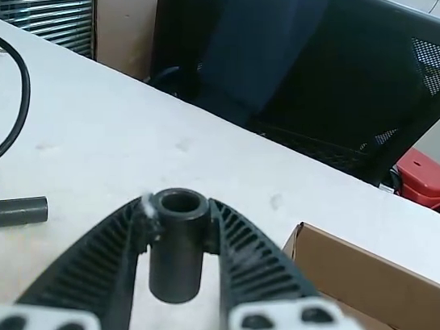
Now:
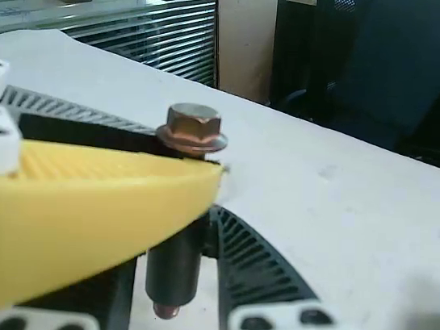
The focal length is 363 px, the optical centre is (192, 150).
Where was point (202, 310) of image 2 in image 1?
hidden
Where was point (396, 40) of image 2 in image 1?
[254, 27]
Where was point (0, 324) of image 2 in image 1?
on the gripper
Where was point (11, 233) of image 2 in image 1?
out of view
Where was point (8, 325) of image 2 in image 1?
on the gripper
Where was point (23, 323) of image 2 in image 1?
on the gripper
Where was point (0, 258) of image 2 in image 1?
out of view
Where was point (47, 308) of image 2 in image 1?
on the gripper
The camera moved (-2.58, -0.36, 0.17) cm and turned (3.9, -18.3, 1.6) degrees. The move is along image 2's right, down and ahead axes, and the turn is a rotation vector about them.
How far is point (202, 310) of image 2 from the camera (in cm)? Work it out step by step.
In image 1: hidden, so can't triangulate
Depth ≈ 25.1 cm
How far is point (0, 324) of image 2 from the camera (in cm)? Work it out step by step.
In image 1: it moves with the camera, so can't triangulate
Depth ≈ 7.2 cm
